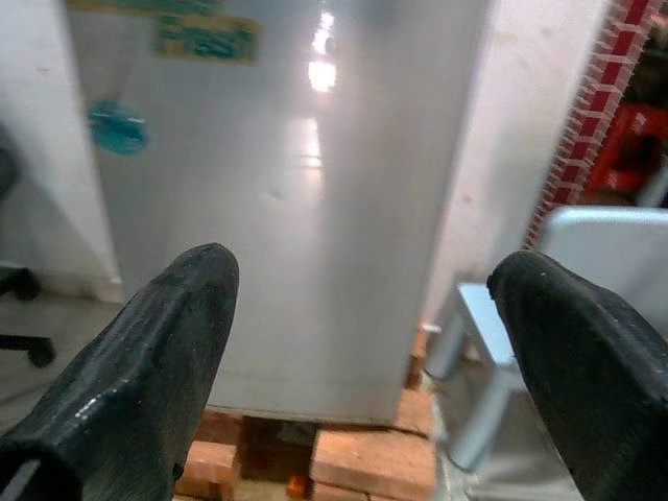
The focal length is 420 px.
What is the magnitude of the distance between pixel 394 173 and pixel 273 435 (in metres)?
0.67

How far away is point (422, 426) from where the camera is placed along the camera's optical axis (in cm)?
75.7

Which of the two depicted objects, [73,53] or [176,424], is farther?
[73,53]

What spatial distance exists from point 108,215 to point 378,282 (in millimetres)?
377

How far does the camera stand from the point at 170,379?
67 millimetres

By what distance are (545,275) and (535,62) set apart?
91.2cm

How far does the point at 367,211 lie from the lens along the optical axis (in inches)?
21.21

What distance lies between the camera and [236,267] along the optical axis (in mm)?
106

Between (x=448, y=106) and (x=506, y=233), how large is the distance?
625mm

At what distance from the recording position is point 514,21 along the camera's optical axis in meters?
0.81

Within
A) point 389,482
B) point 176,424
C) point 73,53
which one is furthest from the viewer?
point 389,482

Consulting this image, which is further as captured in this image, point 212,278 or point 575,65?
point 575,65

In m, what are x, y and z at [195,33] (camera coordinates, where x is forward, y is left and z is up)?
(0.445, 0.145, 0.225)

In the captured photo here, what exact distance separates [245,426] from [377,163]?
60.2cm

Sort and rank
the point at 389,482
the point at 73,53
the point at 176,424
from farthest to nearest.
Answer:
1. the point at 389,482
2. the point at 73,53
3. the point at 176,424

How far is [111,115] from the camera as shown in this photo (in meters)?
0.50

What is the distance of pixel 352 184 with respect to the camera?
1.710 ft

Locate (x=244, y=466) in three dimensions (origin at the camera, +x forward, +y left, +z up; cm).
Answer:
(83.5, 17.4, -43.3)

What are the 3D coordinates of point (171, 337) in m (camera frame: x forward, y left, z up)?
(0.067, 0.026, -0.014)

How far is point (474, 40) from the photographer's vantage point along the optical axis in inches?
17.43

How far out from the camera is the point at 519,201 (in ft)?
3.19

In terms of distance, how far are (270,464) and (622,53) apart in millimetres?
1072

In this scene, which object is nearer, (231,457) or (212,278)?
(212,278)
